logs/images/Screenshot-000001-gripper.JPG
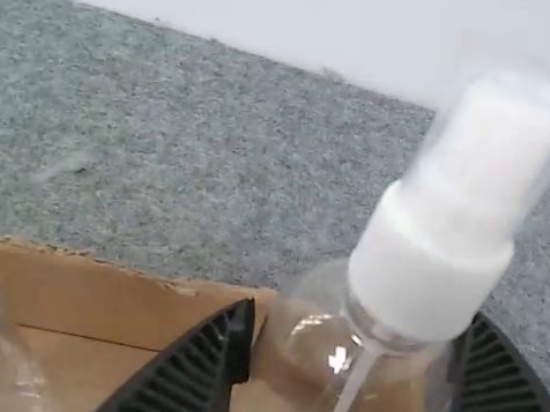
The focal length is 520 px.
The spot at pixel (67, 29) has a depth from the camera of 39.1 cm.
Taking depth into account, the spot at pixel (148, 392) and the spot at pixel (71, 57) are 33.8 cm apart.
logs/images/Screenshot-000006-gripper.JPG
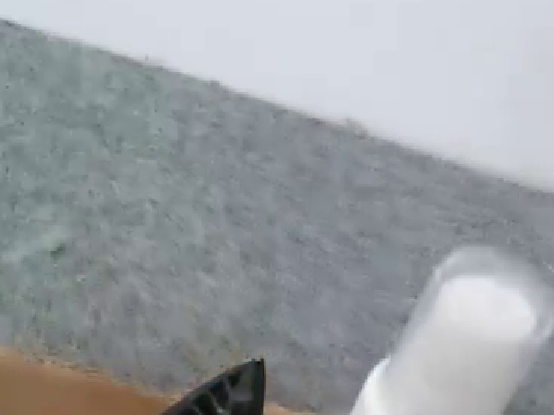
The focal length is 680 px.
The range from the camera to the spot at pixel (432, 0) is 36.4 cm.
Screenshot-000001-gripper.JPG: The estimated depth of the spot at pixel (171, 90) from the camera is 37.5 cm.
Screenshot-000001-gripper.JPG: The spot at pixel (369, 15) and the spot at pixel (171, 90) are 14.8 cm apart.
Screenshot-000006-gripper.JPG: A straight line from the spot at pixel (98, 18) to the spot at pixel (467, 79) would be 21.6 cm long.
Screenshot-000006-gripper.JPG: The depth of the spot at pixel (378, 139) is 40.4 cm.
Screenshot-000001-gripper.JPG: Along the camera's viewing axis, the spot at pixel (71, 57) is 37.8 cm out.
